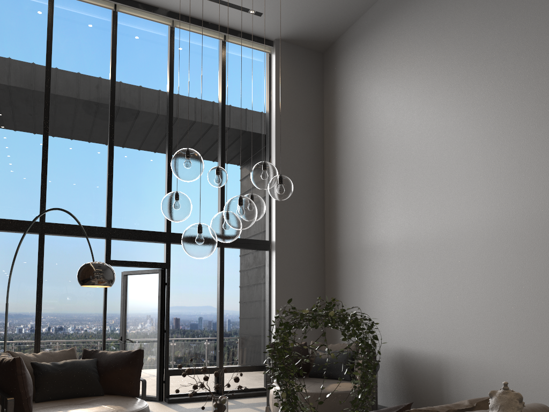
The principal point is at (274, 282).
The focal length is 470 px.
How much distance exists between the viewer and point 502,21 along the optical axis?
199 inches

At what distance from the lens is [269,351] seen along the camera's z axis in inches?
49.5

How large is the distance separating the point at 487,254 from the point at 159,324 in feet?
14.9

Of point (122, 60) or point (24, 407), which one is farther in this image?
point (122, 60)

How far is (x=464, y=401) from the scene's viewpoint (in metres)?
2.27

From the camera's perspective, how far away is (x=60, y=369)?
4.69 meters

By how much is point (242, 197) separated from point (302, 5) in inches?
212

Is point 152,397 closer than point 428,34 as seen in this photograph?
No

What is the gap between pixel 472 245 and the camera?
209 inches

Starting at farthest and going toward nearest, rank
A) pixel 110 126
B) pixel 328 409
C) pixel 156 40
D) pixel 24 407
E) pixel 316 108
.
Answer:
pixel 316 108 > pixel 156 40 > pixel 110 126 > pixel 328 409 > pixel 24 407

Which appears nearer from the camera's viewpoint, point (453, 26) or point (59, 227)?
point (453, 26)

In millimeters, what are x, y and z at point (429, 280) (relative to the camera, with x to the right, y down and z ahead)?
(1942, -20, 5871)

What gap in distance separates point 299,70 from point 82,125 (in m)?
3.76

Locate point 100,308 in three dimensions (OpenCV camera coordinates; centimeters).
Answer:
(-248, 37, 668)

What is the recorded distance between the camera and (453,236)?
18.2ft

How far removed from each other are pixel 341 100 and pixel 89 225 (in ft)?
14.8

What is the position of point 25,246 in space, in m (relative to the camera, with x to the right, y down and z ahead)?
(-3.35, -0.48, 6.32)

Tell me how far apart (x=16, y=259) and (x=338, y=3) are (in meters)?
5.93

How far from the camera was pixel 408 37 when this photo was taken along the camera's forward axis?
6.38 m

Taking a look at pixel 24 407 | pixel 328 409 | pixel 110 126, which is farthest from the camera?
pixel 110 126

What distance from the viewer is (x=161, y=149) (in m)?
7.24

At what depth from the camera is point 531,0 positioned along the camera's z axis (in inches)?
187

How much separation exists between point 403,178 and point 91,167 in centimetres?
441
